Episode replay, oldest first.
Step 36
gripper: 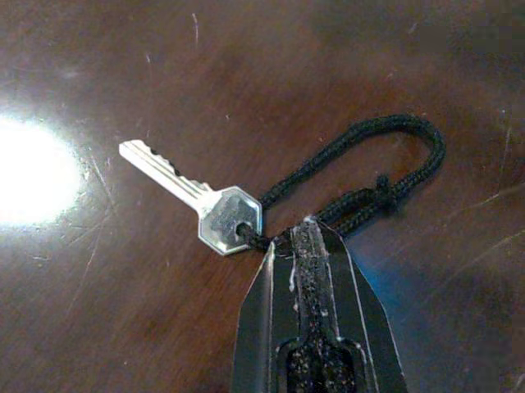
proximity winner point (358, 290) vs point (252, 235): point (358, 290)
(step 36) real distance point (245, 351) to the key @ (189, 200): 3 inches
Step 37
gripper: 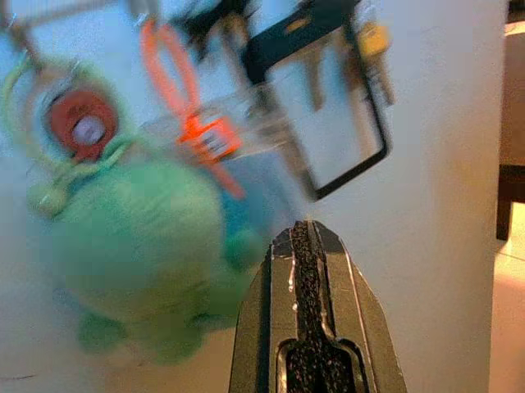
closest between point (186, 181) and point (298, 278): point (298, 278)
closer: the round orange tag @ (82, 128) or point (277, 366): point (277, 366)
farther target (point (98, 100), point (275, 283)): point (98, 100)
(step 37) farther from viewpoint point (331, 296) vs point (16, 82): point (16, 82)
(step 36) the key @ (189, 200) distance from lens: 5 inches
